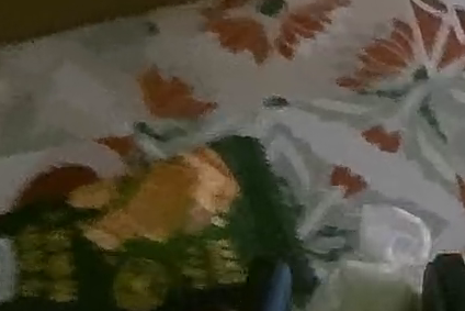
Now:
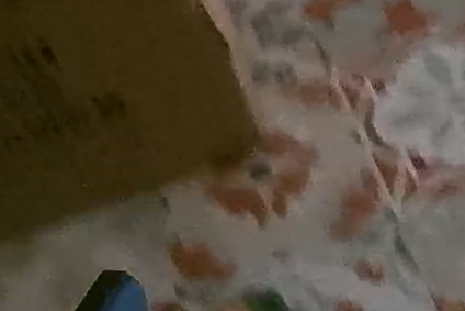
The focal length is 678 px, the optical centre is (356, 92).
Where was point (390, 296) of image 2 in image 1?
[404, 172]
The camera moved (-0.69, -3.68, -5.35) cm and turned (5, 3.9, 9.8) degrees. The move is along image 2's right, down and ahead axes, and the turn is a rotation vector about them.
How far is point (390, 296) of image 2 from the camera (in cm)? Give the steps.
In image 1: (404, 172)
Lens distortion: too large to triangulate
Depth by eye ≈ 23.1 cm
